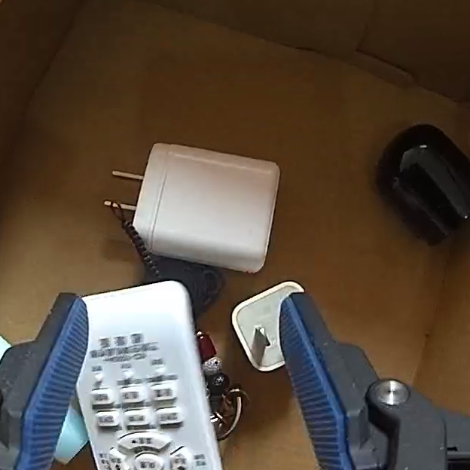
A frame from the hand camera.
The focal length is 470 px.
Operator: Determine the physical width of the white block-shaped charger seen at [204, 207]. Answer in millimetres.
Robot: About 50mm across.
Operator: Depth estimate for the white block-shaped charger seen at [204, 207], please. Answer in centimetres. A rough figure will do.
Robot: Approximately 17cm.
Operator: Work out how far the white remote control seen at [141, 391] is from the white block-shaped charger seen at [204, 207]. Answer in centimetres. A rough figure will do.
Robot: ~7cm
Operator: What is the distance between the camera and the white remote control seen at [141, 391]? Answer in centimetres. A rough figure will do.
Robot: The white remote control seen at [141, 391] sits about 14cm away.
